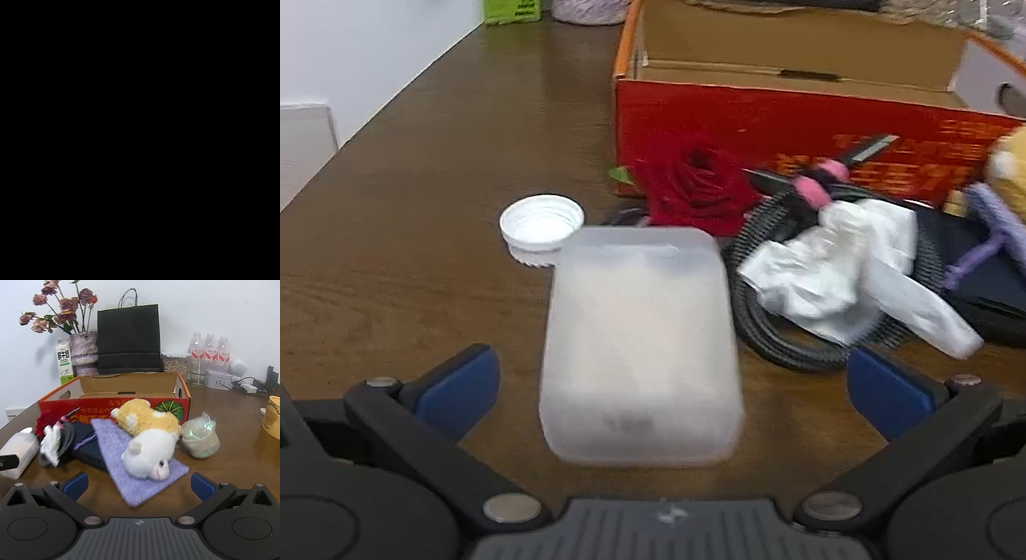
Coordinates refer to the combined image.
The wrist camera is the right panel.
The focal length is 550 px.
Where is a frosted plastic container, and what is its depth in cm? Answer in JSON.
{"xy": [642, 346], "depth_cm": 17.5}
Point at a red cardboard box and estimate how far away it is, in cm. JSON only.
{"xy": [797, 119], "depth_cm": 28.4}
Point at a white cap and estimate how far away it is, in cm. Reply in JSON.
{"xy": [542, 227], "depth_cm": 26.3}
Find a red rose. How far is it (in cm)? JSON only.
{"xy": [695, 185], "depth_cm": 25.2}
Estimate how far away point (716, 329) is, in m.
0.187
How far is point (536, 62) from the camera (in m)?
0.514
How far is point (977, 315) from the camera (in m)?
0.219
